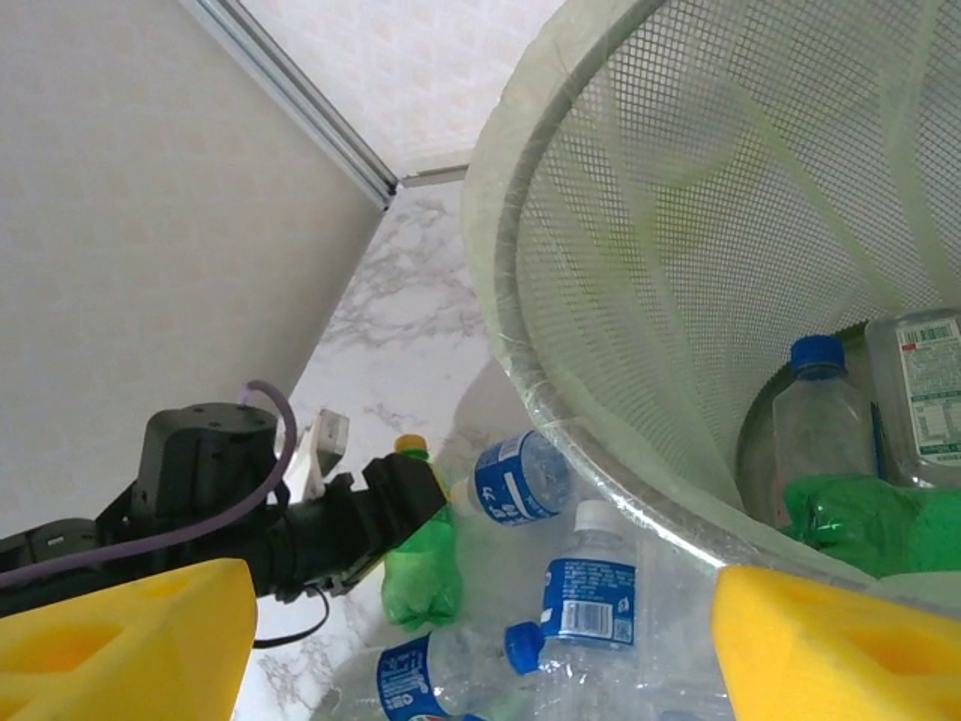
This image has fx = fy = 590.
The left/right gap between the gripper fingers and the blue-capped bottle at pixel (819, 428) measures 0.20m right.
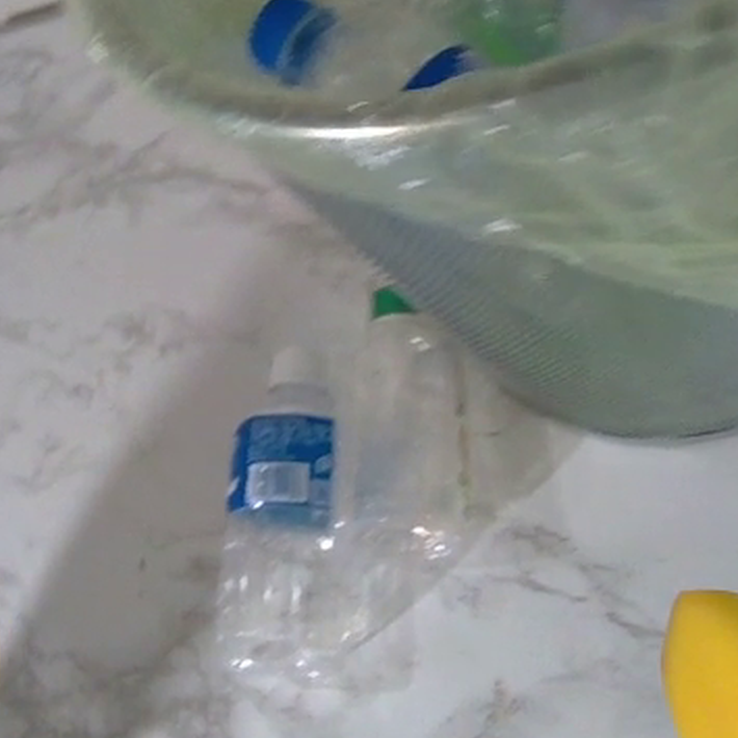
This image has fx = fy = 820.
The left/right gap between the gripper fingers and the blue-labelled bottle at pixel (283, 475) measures 0.02m left.
